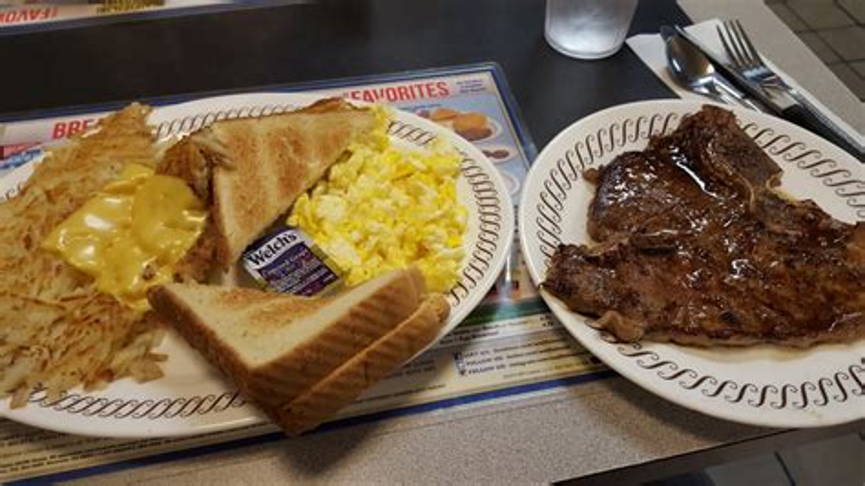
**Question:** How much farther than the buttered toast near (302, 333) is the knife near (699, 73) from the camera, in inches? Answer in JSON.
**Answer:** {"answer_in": 7.3}

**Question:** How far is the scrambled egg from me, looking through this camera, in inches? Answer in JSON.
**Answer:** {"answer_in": 18.4}

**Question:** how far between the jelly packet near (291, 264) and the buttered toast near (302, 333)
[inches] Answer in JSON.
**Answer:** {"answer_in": 2.2}

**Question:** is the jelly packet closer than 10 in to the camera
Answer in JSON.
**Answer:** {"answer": false}

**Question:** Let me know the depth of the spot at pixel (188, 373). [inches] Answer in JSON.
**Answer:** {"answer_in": 17.0}

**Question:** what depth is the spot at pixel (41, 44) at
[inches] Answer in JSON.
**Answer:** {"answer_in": 24.4}

